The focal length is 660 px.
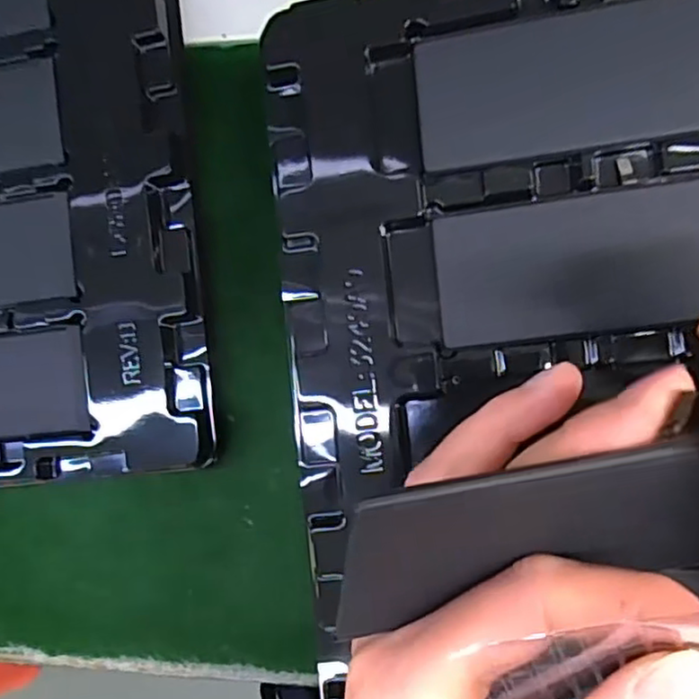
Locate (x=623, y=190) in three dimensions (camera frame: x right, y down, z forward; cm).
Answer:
(9.3, -5.4, 23.5)

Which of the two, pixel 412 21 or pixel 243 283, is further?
pixel 243 283

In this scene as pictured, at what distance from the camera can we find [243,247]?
1.029 feet

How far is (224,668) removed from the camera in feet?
0.983

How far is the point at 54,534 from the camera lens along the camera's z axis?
0.311 meters

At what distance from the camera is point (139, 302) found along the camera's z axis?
0.956 ft

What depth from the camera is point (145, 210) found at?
29.3 centimetres

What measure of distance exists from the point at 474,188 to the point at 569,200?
0.032m

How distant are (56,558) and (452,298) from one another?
229 millimetres

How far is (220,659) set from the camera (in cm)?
30.0

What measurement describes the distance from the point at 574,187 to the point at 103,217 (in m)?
0.197

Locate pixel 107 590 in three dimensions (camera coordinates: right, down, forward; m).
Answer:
(-0.118, 0.117, 0.307)

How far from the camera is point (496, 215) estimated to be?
24.0cm

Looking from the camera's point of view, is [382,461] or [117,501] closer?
[382,461]

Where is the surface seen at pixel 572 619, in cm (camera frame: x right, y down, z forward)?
(4.5, 5.5, 13.3)

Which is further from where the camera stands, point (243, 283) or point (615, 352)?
point (243, 283)

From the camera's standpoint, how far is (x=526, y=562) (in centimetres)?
14.3

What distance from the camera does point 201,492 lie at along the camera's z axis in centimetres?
30.2

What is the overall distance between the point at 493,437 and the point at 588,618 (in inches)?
2.14

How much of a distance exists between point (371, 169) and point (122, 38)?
14.1cm

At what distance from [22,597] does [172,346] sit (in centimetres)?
15.3
